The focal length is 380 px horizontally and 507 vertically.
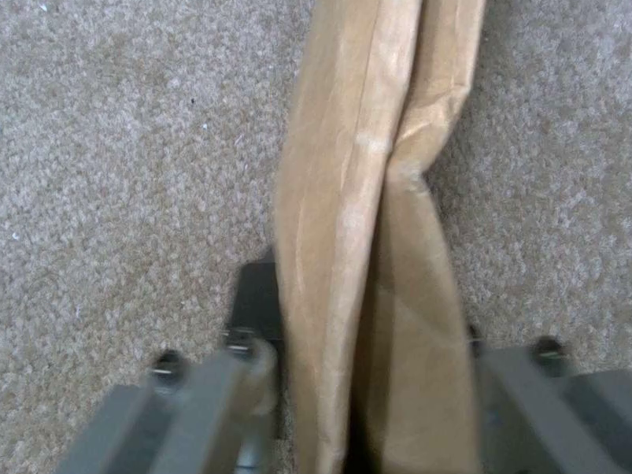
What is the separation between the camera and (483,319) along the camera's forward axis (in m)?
0.134

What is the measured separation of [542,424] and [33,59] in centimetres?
20.1

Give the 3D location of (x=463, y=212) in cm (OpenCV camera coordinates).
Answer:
(5.5, -0.7, 14.5)

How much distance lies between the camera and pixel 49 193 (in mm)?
147

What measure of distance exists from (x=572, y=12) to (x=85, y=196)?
8.27 inches

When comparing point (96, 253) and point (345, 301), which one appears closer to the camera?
point (345, 301)

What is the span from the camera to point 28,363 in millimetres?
130

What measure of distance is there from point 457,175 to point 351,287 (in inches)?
3.07

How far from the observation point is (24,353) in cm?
13.1

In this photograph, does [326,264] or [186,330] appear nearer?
[326,264]

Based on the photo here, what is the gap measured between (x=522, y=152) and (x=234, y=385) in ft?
0.433

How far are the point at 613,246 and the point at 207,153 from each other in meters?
0.153

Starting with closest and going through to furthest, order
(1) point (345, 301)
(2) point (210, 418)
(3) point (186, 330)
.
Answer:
(2) point (210, 418), (1) point (345, 301), (3) point (186, 330)

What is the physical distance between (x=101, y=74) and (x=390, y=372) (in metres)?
0.147

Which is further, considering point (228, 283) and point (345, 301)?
point (228, 283)

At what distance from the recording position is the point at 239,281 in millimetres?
110

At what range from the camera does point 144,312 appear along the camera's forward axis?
135mm

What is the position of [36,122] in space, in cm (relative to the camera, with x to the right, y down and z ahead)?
(-11.5, -3.5, 15.3)

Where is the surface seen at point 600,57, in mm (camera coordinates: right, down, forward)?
(117, -55, 164)

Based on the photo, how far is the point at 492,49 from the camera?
16.2 centimetres

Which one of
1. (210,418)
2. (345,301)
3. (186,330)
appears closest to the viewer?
(210,418)

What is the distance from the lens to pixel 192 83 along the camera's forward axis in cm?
15.5

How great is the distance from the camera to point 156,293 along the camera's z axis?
5.38 inches
